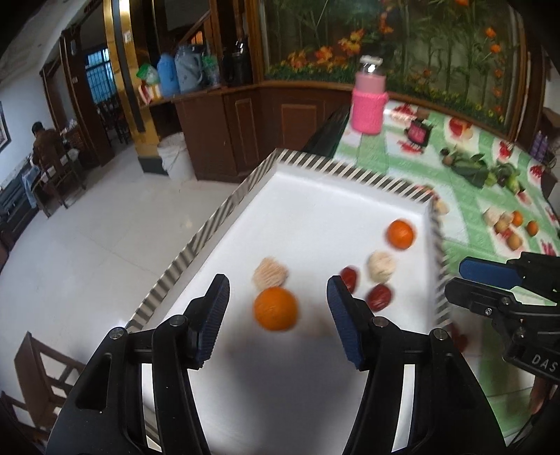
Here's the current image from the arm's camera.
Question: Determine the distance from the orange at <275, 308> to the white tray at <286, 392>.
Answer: around 66 millimetres

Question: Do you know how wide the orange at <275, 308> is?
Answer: around 32 millimetres

